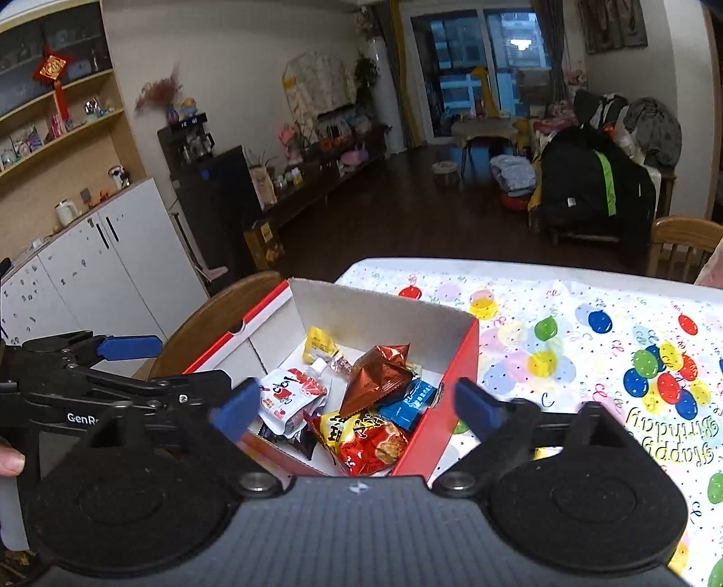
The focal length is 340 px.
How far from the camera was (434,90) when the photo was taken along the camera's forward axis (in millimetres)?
4034

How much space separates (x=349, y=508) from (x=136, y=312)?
6.473ft

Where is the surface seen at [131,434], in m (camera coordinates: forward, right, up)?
(0.067, -0.057, -0.034)

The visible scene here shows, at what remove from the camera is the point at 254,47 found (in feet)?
7.648

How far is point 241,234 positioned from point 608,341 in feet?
7.392

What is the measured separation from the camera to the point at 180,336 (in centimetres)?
56.5

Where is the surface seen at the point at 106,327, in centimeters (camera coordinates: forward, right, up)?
(143.3, -133.0, -13.7)

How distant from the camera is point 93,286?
135.3 cm

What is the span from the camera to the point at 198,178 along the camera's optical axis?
1.887 metres

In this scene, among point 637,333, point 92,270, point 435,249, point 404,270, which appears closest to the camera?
point 637,333

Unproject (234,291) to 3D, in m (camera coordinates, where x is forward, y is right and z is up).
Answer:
(0.665, -0.253, 0.022)

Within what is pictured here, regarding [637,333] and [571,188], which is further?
[571,188]

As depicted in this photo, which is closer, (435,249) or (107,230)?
(107,230)

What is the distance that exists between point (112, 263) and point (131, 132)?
779 mm

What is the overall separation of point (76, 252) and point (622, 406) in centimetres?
200.0

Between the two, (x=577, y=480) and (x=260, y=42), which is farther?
(x=260, y=42)

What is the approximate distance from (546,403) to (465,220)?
7.155 ft

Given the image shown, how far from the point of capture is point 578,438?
66 millimetres

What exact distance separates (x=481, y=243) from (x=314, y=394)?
75.78 inches

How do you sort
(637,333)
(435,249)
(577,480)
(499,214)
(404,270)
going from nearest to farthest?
(577,480)
(637,333)
(404,270)
(435,249)
(499,214)

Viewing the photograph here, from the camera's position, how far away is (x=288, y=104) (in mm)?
2883

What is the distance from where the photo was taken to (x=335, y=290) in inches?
17.34

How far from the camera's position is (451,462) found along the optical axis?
1.039 feet
